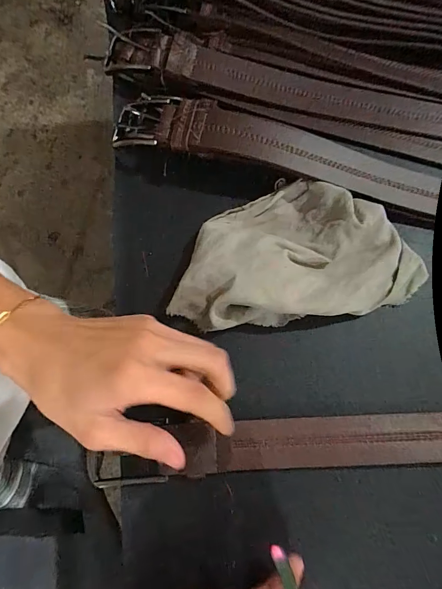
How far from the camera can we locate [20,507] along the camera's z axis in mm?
352

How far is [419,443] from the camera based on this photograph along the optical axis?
25.2cm

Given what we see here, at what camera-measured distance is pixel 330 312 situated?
0.861ft

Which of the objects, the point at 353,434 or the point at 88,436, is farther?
the point at 353,434

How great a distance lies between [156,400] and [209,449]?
0.074 metres

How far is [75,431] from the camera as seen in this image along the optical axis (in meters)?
0.215

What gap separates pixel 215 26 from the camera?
0.330 meters

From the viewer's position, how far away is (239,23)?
0.326 meters

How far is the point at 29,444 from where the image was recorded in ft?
1.221

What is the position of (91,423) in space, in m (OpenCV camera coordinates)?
(-0.077, 0.076, 0.212)

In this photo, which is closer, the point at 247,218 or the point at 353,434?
the point at 353,434

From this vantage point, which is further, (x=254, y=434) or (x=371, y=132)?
(x=371, y=132)

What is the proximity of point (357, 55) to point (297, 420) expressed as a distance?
32.8 cm

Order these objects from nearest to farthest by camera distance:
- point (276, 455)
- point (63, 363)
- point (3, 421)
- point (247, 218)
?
point (63, 363)
point (276, 455)
point (247, 218)
point (3, 421)

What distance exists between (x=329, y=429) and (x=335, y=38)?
339mm

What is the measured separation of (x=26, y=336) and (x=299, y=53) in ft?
1.105

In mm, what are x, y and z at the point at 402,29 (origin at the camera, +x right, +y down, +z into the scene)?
(160, -234, 316)

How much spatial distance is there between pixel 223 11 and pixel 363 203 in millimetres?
219

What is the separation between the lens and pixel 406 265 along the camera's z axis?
279 millimetres

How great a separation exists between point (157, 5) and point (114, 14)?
0.156ft

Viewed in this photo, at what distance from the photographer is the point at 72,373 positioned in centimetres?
20.6

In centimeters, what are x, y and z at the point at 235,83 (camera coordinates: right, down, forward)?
(1.3, -18.8, 31.8)

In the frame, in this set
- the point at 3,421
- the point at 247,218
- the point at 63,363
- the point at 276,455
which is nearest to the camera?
the point at 63,363
